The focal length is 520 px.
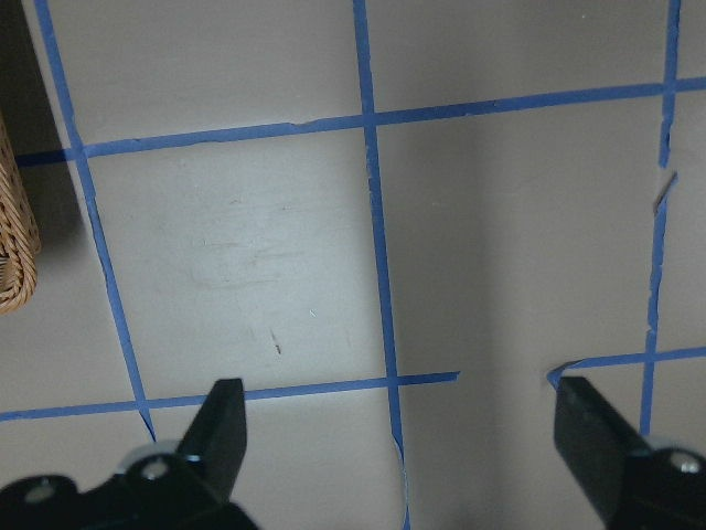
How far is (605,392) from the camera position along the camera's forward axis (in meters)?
0.49

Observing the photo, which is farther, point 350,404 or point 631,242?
point 350,404

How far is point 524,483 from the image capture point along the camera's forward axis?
520mm

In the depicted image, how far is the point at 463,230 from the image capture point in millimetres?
441

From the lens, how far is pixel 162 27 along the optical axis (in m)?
0.39

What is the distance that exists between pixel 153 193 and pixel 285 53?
158 millimetres

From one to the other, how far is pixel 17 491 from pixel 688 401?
55.6cm

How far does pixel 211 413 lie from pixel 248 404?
0.39m

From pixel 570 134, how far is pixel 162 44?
32.9cm

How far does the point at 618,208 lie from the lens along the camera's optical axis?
1.428 feet

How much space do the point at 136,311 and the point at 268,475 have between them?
20.8cm

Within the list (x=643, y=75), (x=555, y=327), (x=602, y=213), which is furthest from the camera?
(x=555, y=327)

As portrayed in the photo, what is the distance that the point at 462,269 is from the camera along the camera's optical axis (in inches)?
17.78

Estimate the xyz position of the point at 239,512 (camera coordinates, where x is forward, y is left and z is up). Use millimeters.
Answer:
(81, 19, -39)

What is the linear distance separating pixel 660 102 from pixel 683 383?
263mm

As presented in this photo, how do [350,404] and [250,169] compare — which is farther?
[350,404]

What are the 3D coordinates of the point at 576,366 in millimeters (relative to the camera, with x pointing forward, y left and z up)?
(481, -200, -96)

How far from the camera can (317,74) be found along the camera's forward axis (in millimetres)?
403

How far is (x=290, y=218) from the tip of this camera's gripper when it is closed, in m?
0.30

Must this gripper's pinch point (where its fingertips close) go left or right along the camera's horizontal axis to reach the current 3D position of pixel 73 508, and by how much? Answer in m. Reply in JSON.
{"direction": "left", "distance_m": 0.064}

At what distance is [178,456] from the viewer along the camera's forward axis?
107 mm

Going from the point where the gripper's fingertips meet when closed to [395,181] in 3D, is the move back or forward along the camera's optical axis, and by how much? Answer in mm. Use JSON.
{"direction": "forward", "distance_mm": 269}

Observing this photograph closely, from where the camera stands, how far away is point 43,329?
0.47m

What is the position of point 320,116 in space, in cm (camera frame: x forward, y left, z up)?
(41.2, 3.3, 11.7)

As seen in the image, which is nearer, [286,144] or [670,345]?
[286,144]

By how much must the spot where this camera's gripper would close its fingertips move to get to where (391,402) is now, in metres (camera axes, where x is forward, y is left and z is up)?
(0.332, -0.016, -0.094)

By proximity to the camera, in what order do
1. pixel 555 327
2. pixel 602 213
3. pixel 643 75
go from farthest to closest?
pixel 555 327
pixel 602 213
pixel 643 75
